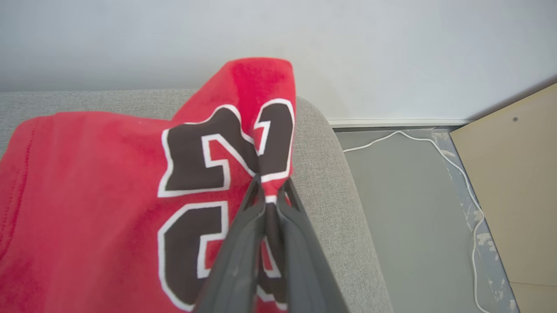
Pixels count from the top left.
Where along the depth axis is the spot at <171, 37>, counting from the camera? (in millimetres) Digits only.
Answer: 237
Which one's further back, the spot at <163, 35> or the spot at <343, 75>?
Answer: spot at <343, 75>
The spot at <181, 51> is how far from the camera? (in millimetres) Digits only.
Answer: 256
Which has the lower depth value, the spot at <434, 261> or the spot at <98, 42>?
Answer: spot at <98, 42>
What's the length of the vector from the spot at <163, 35> to the spot at <181, 51>? (in millimetres) Digits only.
Answer: 26
Depth of the spot at <460, 260> from the viewer? (in millimetres) Digits only.
Answer: 595
